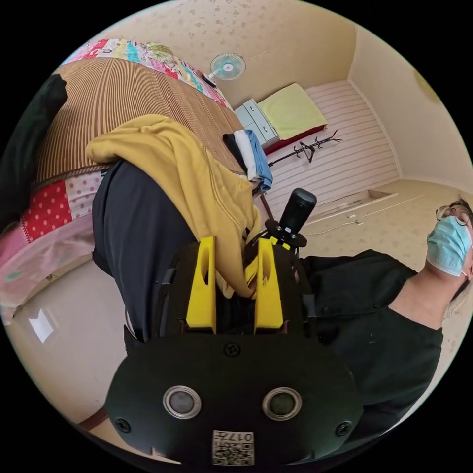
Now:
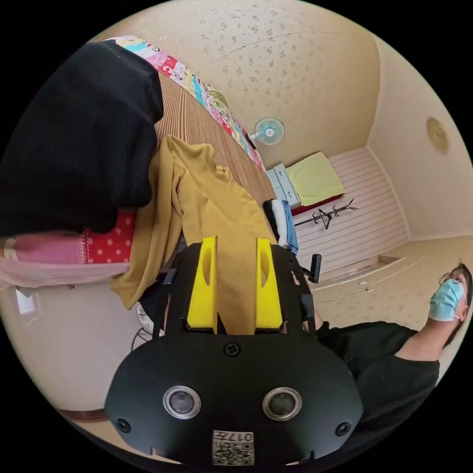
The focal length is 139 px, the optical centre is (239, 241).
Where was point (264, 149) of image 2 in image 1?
[226, 86]
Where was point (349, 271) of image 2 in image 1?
[337, 206]
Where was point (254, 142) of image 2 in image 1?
[213, 81]
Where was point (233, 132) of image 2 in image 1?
[181, 75]
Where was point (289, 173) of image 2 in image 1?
[262, 107]
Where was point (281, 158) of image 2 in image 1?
[250, 93]
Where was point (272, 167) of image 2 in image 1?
[241, 104]
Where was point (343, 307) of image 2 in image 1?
[331, 240]
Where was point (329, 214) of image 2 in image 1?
[311, 147]
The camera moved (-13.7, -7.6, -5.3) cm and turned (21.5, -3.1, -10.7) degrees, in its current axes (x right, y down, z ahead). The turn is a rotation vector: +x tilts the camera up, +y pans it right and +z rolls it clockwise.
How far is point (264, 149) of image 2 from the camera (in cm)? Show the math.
Match in image 1: (226, 86)
Lens distortion: too large to triangulate
Depth by eye ≈ 214.3 cm
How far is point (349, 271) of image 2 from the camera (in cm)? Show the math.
Match in image 1: (337, 206)
Lens distortion: too large to triangulate
Depth by eye ≈ 225.8 cm
